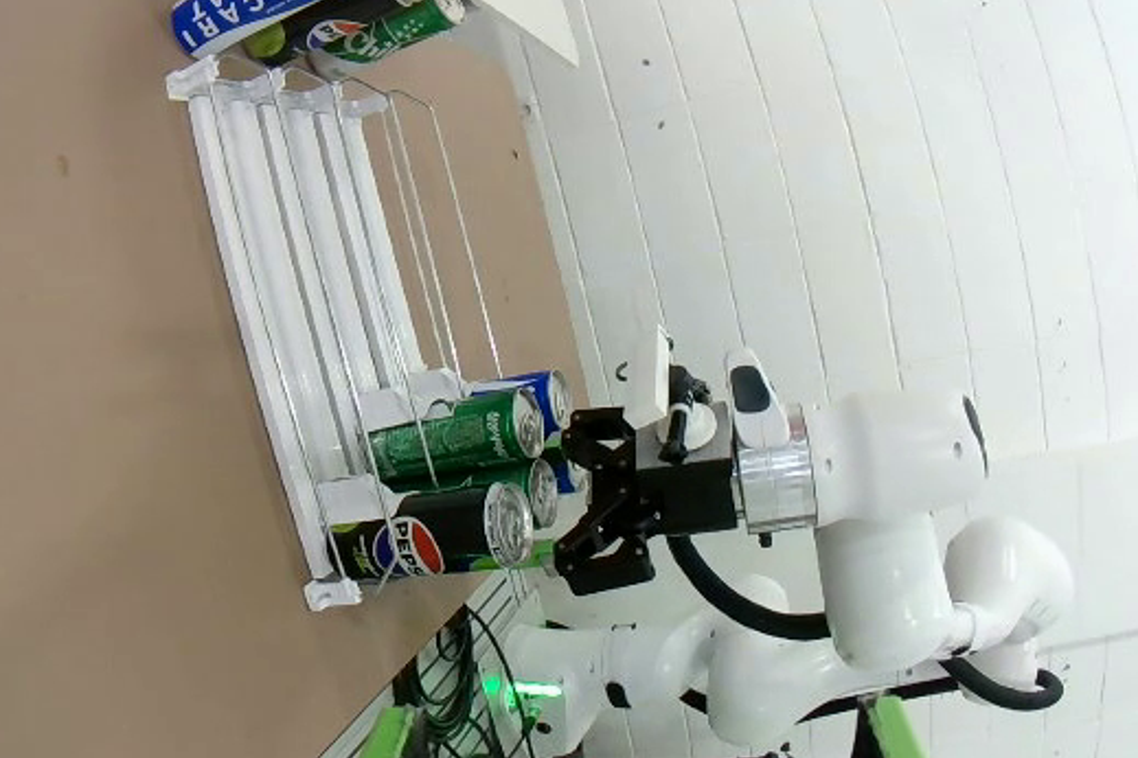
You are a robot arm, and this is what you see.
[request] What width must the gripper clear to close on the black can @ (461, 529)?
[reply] From the image, the width of the black can @ (461, 529) is estimated at 2.0 inches.
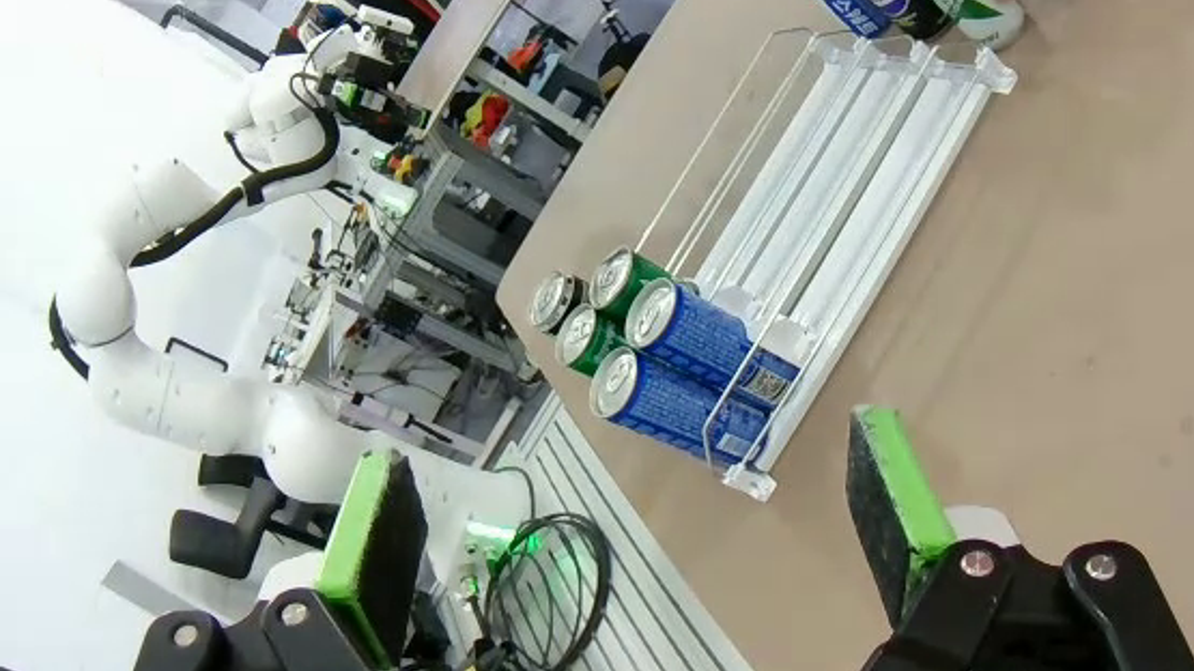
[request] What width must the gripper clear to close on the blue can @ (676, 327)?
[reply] From the image, the width of the blue can @ (676, 327) is estimated at 2.0 inches.
